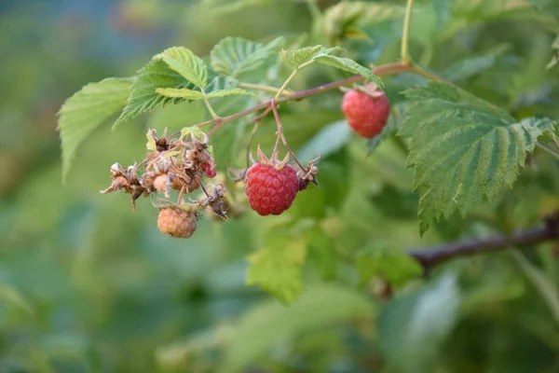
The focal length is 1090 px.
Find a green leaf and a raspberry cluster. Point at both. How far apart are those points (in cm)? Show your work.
Green leaf: at (463, 149), depth ≈ 35.5 cm
Raspberry cluster: at (175, 175), depth ≈ 33.4 cm
Difference across the image ≈ 9.2 cm
Depth difference = 35.5 − 33.4 = 2.1 cm
Distance = √(difference across the image² + depth difference²) = √(9.2² + 2.1²) = 9.4 cm
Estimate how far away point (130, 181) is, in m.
0.344
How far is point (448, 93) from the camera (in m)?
0.370
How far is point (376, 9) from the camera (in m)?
0.451
